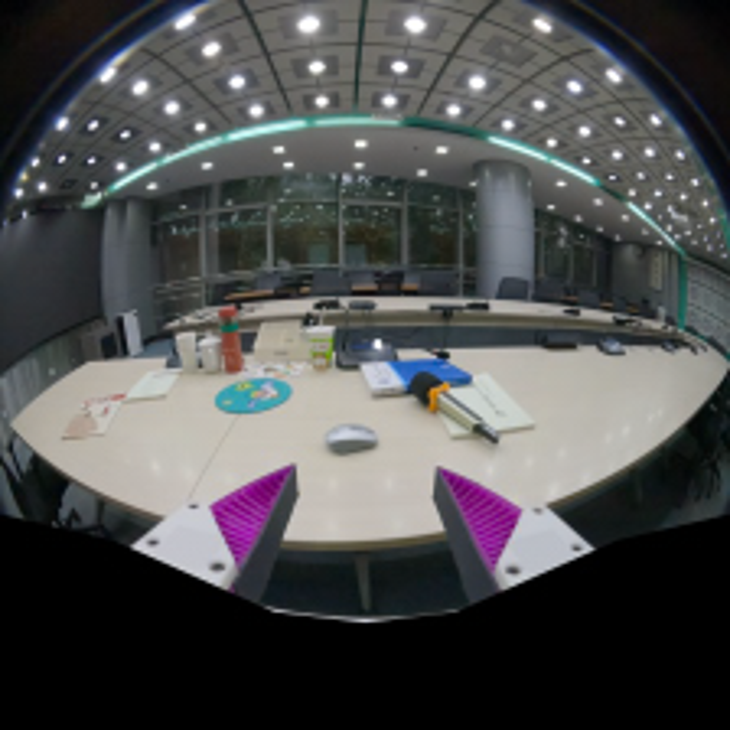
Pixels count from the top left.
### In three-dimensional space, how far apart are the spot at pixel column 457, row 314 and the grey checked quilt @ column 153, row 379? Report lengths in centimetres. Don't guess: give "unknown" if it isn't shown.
unknown

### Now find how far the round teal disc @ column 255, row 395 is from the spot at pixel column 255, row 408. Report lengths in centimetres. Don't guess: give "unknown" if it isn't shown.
8.1 cm

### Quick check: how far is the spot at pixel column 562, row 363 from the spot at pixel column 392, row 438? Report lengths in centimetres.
87.2 cm

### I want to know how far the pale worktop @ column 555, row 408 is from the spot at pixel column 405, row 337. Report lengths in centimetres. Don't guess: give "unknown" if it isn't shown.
184.5 cm

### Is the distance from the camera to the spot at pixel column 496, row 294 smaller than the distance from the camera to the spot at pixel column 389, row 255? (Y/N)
Y

